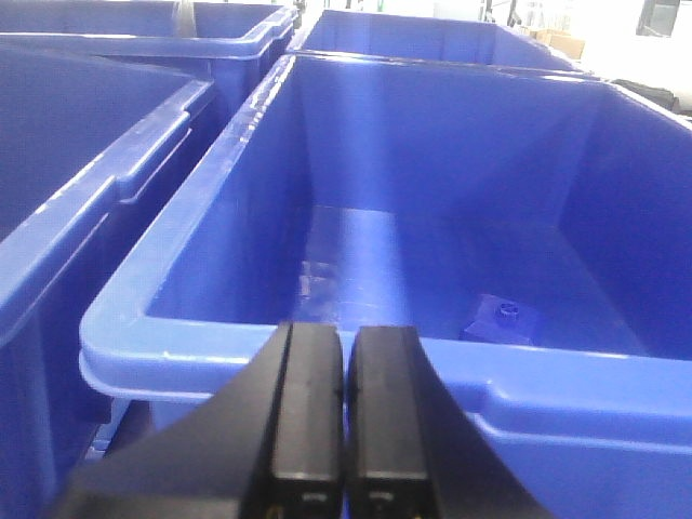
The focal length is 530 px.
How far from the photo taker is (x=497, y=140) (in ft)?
1.914

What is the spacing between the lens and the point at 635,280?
1.508 ft

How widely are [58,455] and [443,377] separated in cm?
16.8

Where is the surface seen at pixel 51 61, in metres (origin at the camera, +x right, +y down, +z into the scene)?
(-0.234, -0.146, 0.445)

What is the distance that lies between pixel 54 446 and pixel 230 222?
124 millimetres

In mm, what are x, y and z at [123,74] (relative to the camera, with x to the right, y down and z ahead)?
(-176, -137, 449)

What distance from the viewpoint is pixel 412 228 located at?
1.951 feet

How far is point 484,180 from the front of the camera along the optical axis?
604mm

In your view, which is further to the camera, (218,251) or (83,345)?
(218,251)

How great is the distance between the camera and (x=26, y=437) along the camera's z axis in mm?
197

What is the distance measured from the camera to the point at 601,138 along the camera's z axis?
1.791 ft

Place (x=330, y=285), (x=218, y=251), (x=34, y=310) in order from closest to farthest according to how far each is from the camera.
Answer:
(x=34, y=310) → (x=218, y=251) → (x=330, y=285)

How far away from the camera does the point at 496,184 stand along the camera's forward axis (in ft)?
1.987

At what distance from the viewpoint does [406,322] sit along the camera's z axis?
444 millimetres

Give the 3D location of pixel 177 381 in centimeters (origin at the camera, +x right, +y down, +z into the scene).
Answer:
(-4.3, 4.0, 14.8)

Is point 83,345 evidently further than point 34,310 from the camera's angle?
No

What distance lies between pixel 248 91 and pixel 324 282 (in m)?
0.187

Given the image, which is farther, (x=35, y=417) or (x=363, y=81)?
(x=363, y=81)

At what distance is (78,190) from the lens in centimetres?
23.8

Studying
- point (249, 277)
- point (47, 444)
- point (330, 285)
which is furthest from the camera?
point (330, 285)

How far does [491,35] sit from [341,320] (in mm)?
658

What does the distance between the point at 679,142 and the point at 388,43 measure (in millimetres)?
573

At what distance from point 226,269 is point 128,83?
259 millimetres
